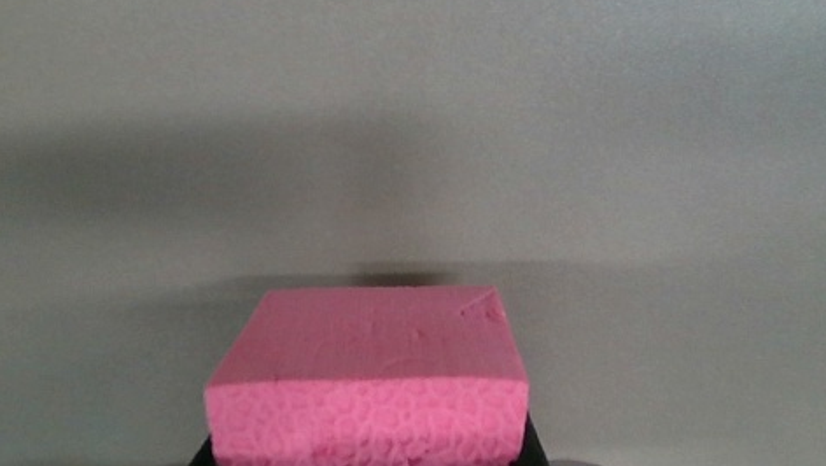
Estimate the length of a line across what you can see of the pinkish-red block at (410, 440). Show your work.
Real size ~ 5.6 cm
Opposite edges: (214, 440), (520, 440)
Size in the image = 520 - 214 = 306 px
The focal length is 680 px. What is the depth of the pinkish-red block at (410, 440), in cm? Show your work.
Depth = focal length * real size / size in the image = 680 * 5.6 / 306 = 12.4 cm
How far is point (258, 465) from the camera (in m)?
0.12
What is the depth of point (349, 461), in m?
0.12
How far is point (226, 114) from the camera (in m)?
0.20
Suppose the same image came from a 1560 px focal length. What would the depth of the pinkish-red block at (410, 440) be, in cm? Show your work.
Depth = focal length * real size / size in the image = 1560 * 5.6 / 306 = 28.5 cm
